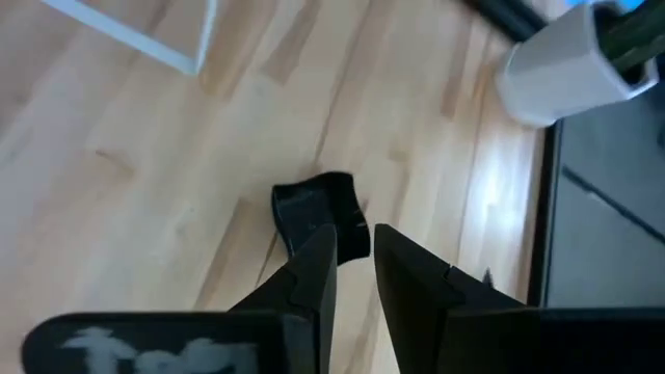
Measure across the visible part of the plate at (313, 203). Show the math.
Real size ≈ 7.8 cm
Edge pixels: (278, 232), (361, 211)
Size in pixels = √((361 − 278)² + (232 − 211)²) = 86 px
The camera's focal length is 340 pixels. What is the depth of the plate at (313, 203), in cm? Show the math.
Depth = focal length × real size / size in pixels = 340 × 7.8 / 86 = 30.8 cm
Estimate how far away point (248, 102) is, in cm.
33.6
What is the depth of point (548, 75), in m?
0.434
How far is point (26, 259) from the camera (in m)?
0.242
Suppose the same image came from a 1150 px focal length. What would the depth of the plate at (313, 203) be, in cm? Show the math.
Depth = focal length × real size / size in pixels = 1150 × 7.8 / 86 = 104.3 cm
